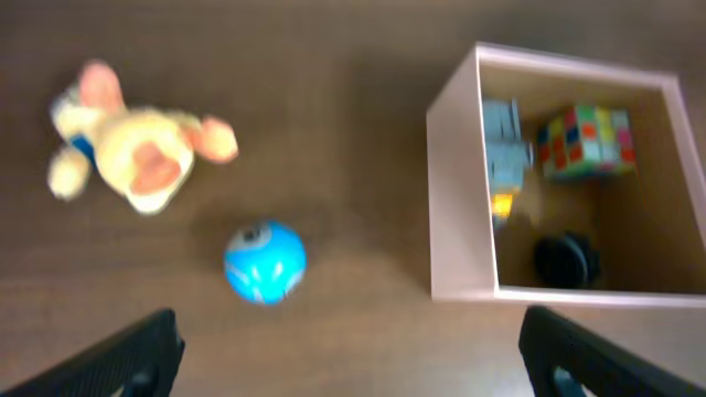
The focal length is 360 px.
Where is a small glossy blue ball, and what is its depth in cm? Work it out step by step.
Location: (266, 261)
Edges: (234, 290), (293, 231)
Size in the image = √((293 − 234)² + (290 − 231)²) = 83 px
Physical size ≈ 5.8 cm
Depth = focal length × physical size / size in the image = 360 × 5.8 / 83 = 25.2 cm
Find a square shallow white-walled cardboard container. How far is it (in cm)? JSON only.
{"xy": [458, 199], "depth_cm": 27.9}
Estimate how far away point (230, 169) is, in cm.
31.6
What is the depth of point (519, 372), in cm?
30.7
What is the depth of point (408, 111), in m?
0.36
